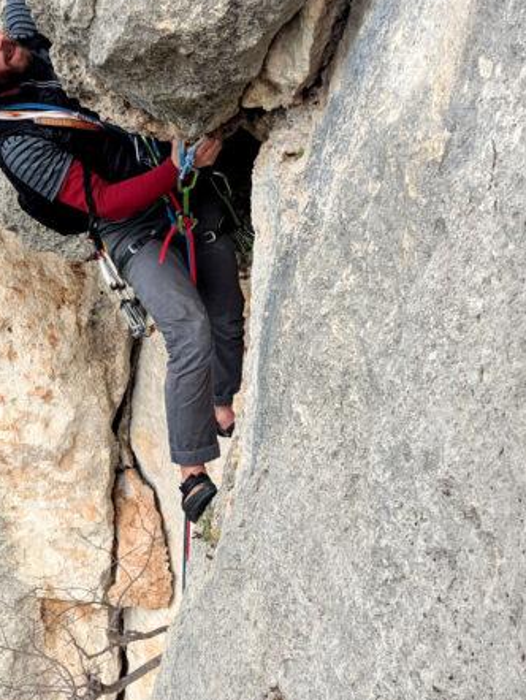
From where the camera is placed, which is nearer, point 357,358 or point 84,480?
point 357,358

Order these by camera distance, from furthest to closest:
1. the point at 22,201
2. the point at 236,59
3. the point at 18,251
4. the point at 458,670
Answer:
1. the point at 18,251
2. the point at 22,201
3. the point at 236,59
4. the point at 458,670

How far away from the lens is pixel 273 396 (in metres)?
4.08

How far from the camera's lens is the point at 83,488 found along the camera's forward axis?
24.2ft

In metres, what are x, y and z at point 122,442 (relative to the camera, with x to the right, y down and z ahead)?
(-1.14, 0.75, 7.54)

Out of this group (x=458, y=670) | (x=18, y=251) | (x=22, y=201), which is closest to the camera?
(x=458, y=670)

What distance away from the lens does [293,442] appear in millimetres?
3933

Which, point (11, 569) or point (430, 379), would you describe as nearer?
point (430, 379)

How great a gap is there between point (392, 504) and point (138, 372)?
4290 millimetres

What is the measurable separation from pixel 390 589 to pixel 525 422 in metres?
0.90

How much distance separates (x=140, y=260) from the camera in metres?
4.90

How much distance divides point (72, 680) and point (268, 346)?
4.37 m

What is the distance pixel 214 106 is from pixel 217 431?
1.96 meters

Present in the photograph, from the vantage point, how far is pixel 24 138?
177 inches

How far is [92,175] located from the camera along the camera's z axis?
4.59 meters

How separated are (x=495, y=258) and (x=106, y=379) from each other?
4847mm

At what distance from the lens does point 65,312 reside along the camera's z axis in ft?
23.0

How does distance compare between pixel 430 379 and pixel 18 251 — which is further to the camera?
pixel 18 251

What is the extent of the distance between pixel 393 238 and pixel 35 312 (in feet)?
13.9

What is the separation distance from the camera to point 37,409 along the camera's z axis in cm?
712

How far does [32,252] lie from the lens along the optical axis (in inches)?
270

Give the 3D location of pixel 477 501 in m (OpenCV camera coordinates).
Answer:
(0.64, 0.46, 2.96)

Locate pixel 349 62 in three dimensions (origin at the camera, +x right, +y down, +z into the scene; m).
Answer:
(0.33, -1.13, 3.77)
